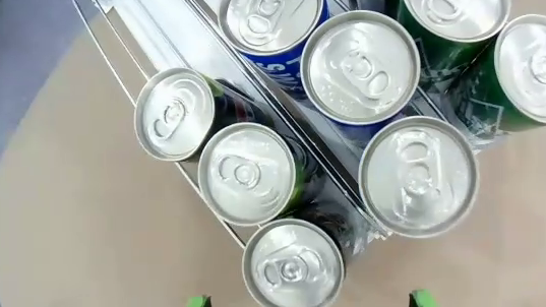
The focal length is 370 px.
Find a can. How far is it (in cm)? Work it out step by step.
Position in the image: (417, 175)
Edge pixels: (418, 116), (418, 237)
Apparent size = 237 − 116 = 121 px
Physical size ≈ 5.1 cm
Distance = focal length × physical size / apparent size = 370 × 5.1 / 121 = 15.6 cm
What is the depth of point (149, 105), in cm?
18.6
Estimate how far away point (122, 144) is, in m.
0.333
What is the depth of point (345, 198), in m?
0.293
